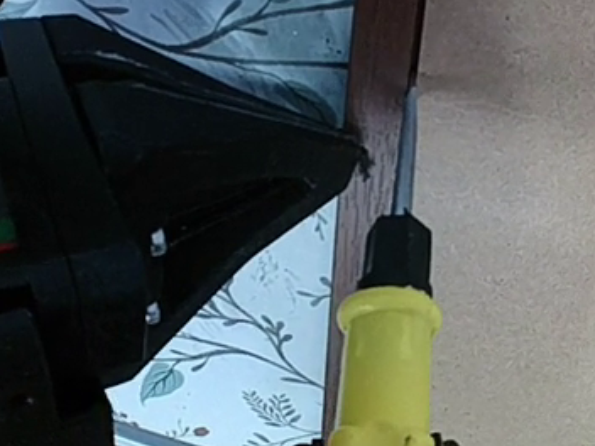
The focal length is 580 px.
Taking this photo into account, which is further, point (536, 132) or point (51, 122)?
point (536, 132)

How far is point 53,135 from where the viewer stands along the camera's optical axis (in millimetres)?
78

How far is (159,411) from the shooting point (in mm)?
246

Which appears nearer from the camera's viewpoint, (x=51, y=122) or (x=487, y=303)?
(x=51, y=122)

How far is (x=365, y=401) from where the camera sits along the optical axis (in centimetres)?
8.8

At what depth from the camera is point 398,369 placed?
9.1 cm

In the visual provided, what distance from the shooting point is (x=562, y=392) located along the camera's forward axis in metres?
0.188

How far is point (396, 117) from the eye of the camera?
14.7 cm

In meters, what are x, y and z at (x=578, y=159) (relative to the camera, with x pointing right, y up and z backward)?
(0.077, 0.017, -0.145)

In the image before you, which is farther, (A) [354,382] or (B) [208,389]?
(B) [208,389]

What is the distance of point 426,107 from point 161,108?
0.076 metres

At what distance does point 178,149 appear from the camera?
91 mm

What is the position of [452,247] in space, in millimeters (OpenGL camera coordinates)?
(45, -8, -166)

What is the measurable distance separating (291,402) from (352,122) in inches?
4.94

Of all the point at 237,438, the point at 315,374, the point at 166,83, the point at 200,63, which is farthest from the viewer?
the point at 237,438

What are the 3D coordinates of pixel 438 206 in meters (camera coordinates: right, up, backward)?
(0.040, 0.004, -0.160)

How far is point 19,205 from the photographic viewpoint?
0.067m

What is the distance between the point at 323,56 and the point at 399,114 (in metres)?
0.027

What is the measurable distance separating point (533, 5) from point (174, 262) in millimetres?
106

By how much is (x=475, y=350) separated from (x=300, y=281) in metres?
0.063

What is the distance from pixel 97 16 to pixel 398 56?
0.091 meters

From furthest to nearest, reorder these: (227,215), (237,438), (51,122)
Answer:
(237,438), (227,215), (51,122)

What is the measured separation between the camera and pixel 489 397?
19.5 centimetres
